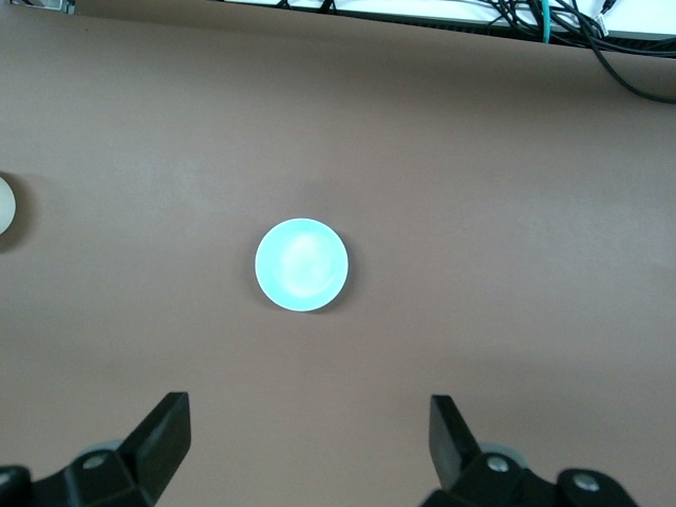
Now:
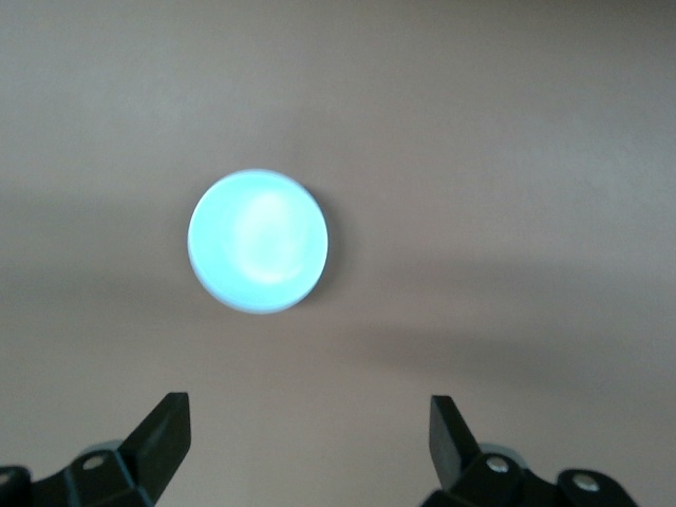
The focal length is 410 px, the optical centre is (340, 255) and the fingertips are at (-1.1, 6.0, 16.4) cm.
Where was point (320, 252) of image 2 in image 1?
[342, 273]
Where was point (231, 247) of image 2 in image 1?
[280, 270]
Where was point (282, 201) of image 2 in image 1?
[317, 239]
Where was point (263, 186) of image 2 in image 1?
[305, 229]
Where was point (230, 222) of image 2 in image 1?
[281, 253]
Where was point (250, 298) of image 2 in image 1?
[293, 303]
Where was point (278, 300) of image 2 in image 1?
[311, 306]
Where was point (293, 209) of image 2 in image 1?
[324, 244]
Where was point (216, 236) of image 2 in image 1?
[271, 262]
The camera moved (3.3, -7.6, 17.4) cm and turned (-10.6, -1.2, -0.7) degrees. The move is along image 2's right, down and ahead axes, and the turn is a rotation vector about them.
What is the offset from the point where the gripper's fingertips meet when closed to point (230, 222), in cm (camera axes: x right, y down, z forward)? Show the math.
In image 1: (281, 253)
Lens distortion: small
With the camera's turn undone = (281, 253) rotated by (10.6, 1.2, 0.7) degrees = (289, 176)
Shift in x = 289 − 230 = 59 px
Pixels from centre = 289 − 340 = -51 px
Depth = (focal length × move right − pixels from centre × move ahead) ÷ shift = (410 × 3.3 − (-51) × 17.4) ÷ 59 = (1353 − (-887.4)) ÷ 59 = 2240.4 ÷ 59 = 38.0 cm
Right of the camera = (x − centre x) × depth ÷ focal length = (230 − 340) × 38.0 ÷ 410 = -10.2 cm
Down from the camera = (y − centre y) × depth ÷ focal length = (222 − 255) × 38.0 ÷ 410 = -3.1 cm
Offset = (right, down, depth) − fingertips = (-10.2, -3.1, 38.0) − (-1.1, 6.0, 16.4) = (-9.1, -9.1, 21.6) cm
Between the fingers? no
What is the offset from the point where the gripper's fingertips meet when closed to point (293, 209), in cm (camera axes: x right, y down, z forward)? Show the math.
In image 1: (324, 244)
Lens distortion: small
With the camera's turn undone = (324, 244) rotated by (10.6, 1.2, 0.7) degrees = (333, 167)
Shift in y = 167 − 209 = -42 px
Pixels from centre = 167 − 255 = -88 px
Depth = (focal length × move down − pixels from centre × move ahead) ÷ shift = (410 × (-7.6) − (-88) × 17.4) ÷ (-42) = (-3116 − (-1531.2)) ÷ (-42) = -1584.8 ÷ (-42) = 37.7 cm
Right of the camera = (x − centre x) × depth ÷ focal length = (293 − 340) × 37.7 ÷ 410 = -4.3 cm
Down from the camera = (y − centre y) × depth ÷ focal length = (209 − 255) × 37.7 ÷ 410 = -4.2 cm
Offset = (right, down, depth) − fingertips = (-4.3, -4.2, 37.7) − (-1.1, 6.0, 16.4) = (-3.2, -10.2, 21.3) cm
Between the fingers? no
